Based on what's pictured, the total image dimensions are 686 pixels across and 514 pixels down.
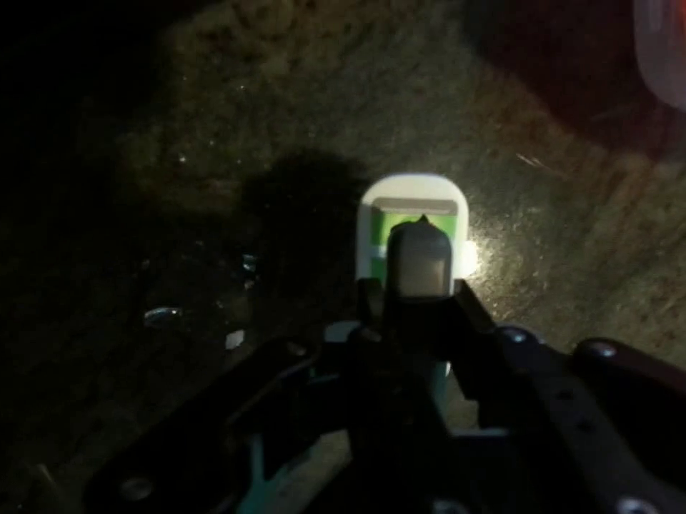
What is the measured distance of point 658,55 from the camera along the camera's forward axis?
259 millimetres

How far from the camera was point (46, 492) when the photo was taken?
0.811 feet

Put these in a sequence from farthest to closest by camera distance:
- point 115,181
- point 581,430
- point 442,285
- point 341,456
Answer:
point 341,456
point 115,181
point 442,285
point 581,430

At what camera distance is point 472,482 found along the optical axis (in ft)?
0.246

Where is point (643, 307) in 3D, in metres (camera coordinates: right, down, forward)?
(0.159, 0.027, 0.287)

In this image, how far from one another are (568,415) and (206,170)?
19.1 centimetres

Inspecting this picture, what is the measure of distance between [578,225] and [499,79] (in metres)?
0.084

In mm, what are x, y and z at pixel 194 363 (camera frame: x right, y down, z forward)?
(-72, 52, 251)

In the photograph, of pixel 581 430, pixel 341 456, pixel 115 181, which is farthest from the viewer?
pixel 341 456

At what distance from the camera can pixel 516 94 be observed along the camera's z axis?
25.9 centimetres

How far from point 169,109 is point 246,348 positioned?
0.118m

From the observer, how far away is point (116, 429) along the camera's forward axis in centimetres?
24.9

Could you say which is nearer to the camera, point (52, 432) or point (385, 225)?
point (385, 225)

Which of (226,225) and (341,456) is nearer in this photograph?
(226,225)

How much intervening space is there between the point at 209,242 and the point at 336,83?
95mm

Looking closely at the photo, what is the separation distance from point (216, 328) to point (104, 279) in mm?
57

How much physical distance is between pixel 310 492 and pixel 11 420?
5.91 inches

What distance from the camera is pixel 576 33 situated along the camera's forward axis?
26.0 centimetres

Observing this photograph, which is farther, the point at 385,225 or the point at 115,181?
the point at 115,181

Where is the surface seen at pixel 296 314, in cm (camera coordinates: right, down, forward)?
(-2.3, 2.8, 25.6)

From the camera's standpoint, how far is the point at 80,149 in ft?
0.752

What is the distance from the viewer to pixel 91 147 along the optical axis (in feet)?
0.754

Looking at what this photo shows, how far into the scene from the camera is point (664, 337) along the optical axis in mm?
292
